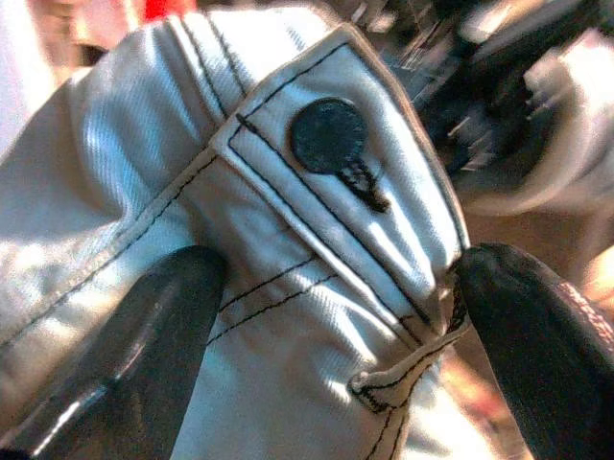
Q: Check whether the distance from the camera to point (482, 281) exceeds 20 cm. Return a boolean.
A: false
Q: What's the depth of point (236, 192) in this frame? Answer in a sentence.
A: Point (236, 192) sits 9.0 cm from the camera.
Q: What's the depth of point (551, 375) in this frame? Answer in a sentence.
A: The distance between the lens and point (551, 375) is 6.6 cm.
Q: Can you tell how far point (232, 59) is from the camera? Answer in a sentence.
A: Along the camera's viewing axis, point (232, 59) is 8.8 cm out.
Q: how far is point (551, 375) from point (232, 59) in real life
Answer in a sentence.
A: The real-world distance between point (232, 59) and point (551, 375) is approximately 9.0 cm.
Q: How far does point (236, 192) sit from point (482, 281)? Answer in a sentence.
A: Point (482, 281) and point (236, 192) are 5.9 cm apart.
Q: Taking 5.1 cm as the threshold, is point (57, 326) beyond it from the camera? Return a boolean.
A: true
